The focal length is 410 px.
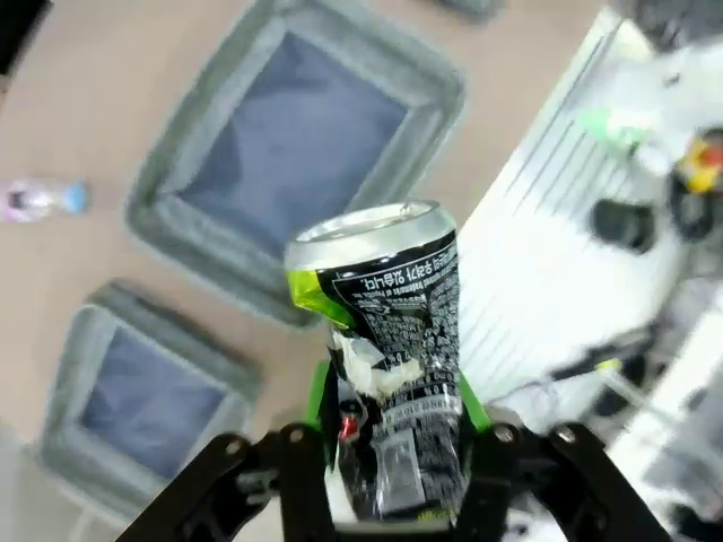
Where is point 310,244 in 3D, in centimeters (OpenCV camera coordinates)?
(-1.5, -0.9, 11.0)

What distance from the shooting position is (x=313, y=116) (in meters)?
0.40

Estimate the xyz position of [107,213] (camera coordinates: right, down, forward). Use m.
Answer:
(-0.290, -0.073, 0.395)

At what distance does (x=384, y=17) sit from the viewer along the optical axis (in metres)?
0.31

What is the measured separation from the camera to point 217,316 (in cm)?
44.1

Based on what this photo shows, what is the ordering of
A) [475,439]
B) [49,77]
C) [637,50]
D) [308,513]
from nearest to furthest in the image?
[308,513] → [475,439] → [49,77] → [637,50]

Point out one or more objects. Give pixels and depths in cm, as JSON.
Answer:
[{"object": "bottle", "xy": [40, 201], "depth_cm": 33.8}, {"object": "dark can", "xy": [390, 329], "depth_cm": 11.4}]

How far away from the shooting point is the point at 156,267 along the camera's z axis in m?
0.42

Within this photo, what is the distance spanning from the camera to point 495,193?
59.1 cm

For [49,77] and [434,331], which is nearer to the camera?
[434,331]

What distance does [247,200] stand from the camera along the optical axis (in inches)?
16.07

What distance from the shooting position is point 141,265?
0.41m

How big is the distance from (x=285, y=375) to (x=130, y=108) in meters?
0.36

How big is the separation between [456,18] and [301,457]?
45.9 centimetres

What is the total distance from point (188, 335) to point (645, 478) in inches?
35.58

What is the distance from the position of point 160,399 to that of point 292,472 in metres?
0.45

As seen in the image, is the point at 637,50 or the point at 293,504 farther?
the point at 637,50

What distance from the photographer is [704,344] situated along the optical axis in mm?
600
